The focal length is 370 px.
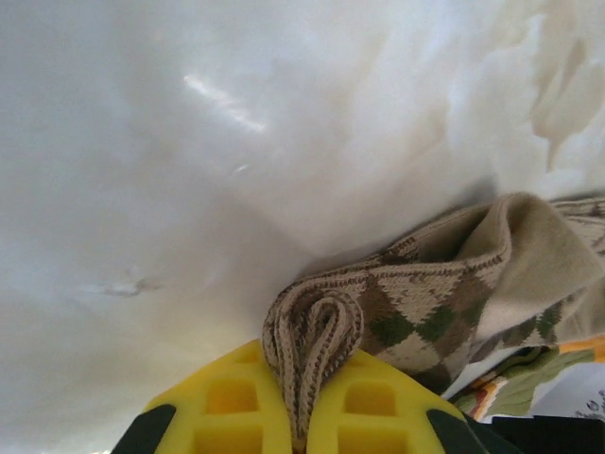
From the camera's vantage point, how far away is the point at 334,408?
2.53 inches

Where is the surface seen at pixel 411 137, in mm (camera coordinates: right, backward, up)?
(26, -82, 20)

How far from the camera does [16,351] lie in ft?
0.207

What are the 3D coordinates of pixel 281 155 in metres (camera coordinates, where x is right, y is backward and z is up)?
(-0.003, -0.068, 0.014)

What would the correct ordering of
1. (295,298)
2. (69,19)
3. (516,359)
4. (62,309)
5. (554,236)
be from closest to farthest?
1. (69,19)
2. (62,309)
3. (295,298)
4. (554,236)
5. (516,359)

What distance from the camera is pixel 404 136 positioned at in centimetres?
8.1

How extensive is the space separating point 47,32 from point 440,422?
7.6 centimetres

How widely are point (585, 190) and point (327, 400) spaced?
0.152m

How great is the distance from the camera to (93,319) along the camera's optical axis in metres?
0.067

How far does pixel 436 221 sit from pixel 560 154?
5.8cm

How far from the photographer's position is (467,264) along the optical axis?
9.5cm

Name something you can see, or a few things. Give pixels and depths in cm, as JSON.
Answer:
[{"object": "argyle sock", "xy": [425, 303], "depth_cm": 9.9}]

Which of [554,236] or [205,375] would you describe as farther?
[554,236]

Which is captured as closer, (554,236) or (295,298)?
(295,298)

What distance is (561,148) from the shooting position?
12.1 centimetres

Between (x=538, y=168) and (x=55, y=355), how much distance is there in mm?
142

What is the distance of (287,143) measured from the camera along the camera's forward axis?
67 millimetres

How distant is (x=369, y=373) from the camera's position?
76mm
